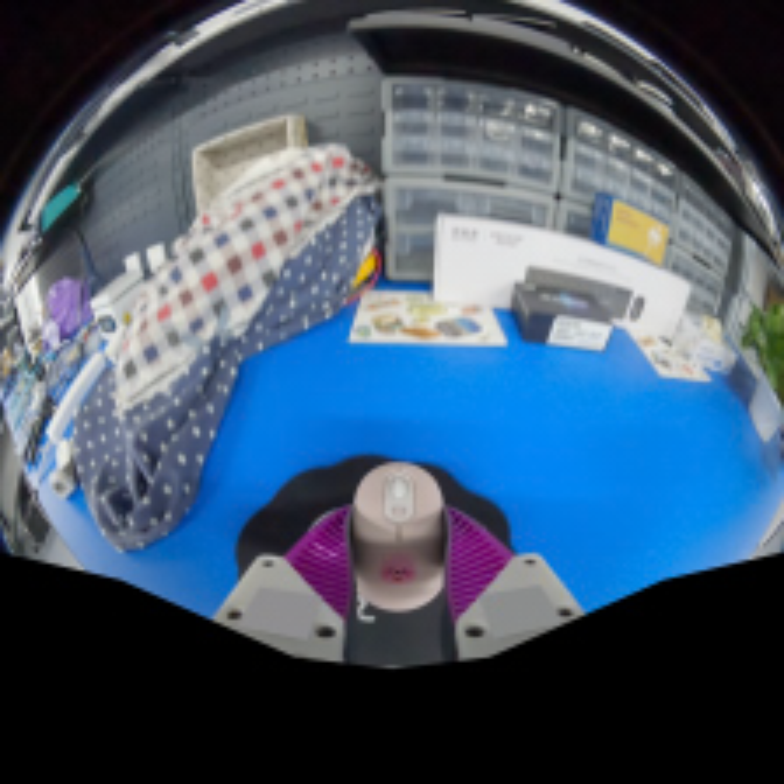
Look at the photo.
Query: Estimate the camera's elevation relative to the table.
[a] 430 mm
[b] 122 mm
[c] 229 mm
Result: c
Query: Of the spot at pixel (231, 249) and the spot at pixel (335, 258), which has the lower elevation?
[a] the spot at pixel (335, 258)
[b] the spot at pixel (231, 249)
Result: a
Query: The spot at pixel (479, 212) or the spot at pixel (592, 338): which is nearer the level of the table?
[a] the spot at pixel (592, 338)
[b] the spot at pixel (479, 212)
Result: a
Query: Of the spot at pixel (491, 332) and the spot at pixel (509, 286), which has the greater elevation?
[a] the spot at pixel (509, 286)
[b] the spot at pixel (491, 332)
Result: a
